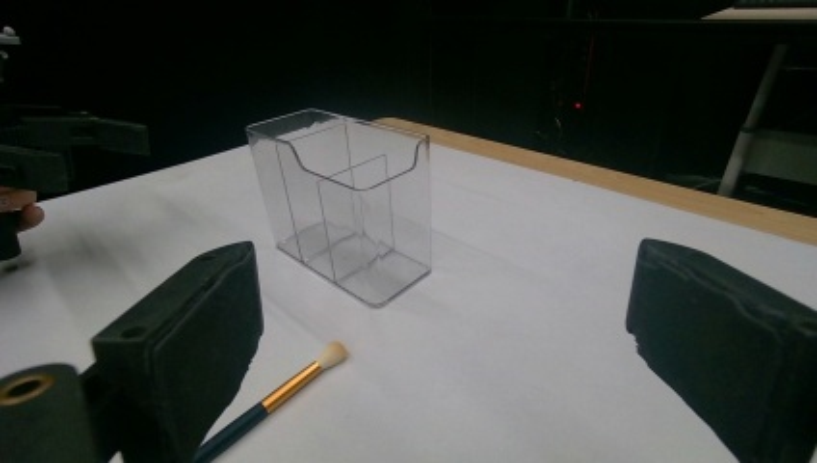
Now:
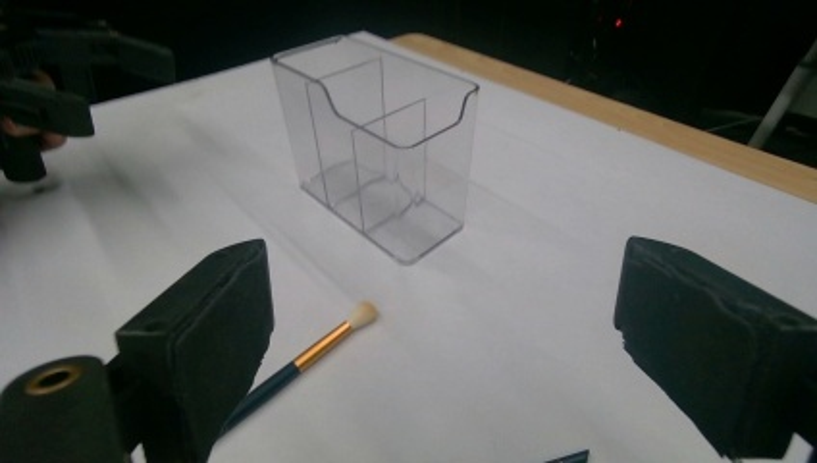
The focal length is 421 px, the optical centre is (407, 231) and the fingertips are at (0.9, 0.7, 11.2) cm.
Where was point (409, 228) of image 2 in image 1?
[378, 275]
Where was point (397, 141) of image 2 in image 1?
[359, 186]
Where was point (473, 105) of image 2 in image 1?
[424, 152]
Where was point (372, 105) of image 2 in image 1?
[339, 163]
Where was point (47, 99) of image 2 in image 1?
[23, 156]
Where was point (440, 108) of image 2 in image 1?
[398, 159]
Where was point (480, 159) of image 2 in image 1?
[446, 213]
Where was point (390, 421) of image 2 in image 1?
[359, 455]
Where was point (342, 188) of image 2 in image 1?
[314, 245]
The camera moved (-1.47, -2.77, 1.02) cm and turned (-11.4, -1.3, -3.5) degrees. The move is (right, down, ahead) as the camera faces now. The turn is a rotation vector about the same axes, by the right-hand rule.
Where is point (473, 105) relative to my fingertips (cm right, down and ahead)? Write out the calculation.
Match in image 1: (424, 152)
Lens distortion: small
Without the rotation = (424, 152) rotated by (11.4, 1.3, 3.5) degrees = (443, 62)
Shift in y = 62 - 105 = -43 px
Pixels from centre = 62 - 231 = -169 px
Depth = (focal length * move down - pixels from centre * move ahead) / shift = (421 * (-2.77) - (-169) * 1.02) / (-43) = (-1166.17 - (-172.38)) / (-43) = -993.79 / (-43) = 23.1 cm
Right of the camera = (x - centre x) * depth / focal length = (473 - 407) * 23.1 / 421 = 3.6 cm
Down from the camera = (y - centre y) * depth / focal length = (105 - 231) * 23.1 / 421 = -6.9 cm
From the fingertips = (right, down, depth) - fingertips = (3.6, -6.9, 23.1) - (0.9, 0.7, 11.2) = (2.7, -7.6, 11.9) cm
Between the fingers? no
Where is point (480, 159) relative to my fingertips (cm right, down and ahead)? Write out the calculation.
Match in image 1: (446, 213)
Lens distortion: small
Without the rotation = (446, 213) rotated by (11.4, 1.3, 3.5) degrees = (461, 130)
Shift in y = 130 - 159 = -29 px
Pixels from centre = 130 - 231 = -101 px
Depth = (focal length * move down - pixels from centre * move ahead) / shift = (421 * (-2.77) - (-101) * 1.02) / (-29) = (-1166.17 - (-103.02)) / (-29) = -1063.15 / (-29) = 36.7 cm
Right of the camera = (x - centre x) * depth / focal length = (480 - 407) * 36.7 / 421 = 6.4 cm
Down from the camera = (y - centre y) * depth / focal length = (159 - 231) * 36.7 / 421 = -6.3 cm
From the fingertips = (right, down, depth) - fingertips = (6.4, -6.3, 36.7) - (0.9, 0.7, 11.2) = (5.5, -7.0, 25.5) cm
Between the fingers? no
